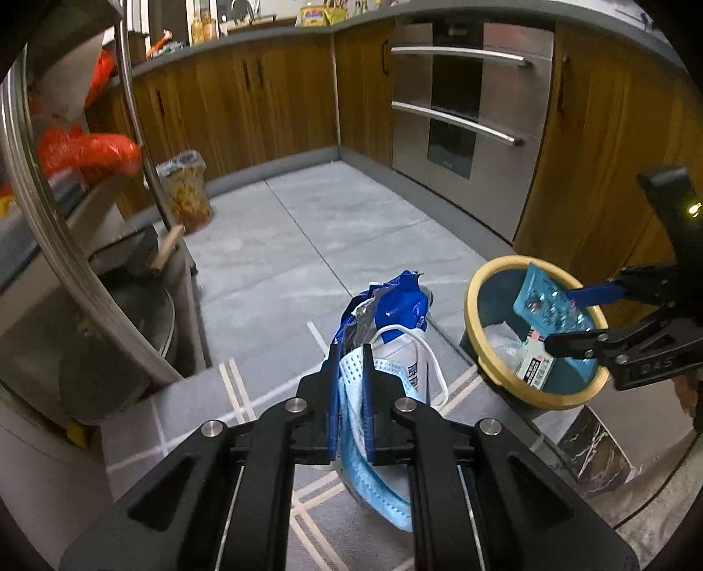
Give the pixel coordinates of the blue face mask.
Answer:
(352, 422)

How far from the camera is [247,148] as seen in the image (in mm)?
1117

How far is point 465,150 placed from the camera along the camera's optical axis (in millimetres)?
660

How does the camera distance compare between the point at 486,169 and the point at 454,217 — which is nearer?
the point at 486,169

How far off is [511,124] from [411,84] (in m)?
0.405

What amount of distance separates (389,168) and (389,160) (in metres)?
0.037

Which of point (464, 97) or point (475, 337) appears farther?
point (464, 97)

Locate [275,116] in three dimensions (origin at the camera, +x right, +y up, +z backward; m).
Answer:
(-0.350, 0.825, -1.073)

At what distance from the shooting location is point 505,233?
26.06 inches

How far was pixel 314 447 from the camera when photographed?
6.4 centimetres

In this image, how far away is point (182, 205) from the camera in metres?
0.878

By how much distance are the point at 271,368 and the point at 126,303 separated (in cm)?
35.9

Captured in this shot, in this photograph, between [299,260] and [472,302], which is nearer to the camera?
[472,302]

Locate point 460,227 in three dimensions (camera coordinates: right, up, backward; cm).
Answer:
(37.4, 20.1, -82.7)

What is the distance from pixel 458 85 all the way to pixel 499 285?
1.928ft

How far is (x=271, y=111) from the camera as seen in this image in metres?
1.046

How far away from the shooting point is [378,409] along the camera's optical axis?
3.06 inches

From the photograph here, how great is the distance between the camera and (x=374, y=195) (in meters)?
1.095
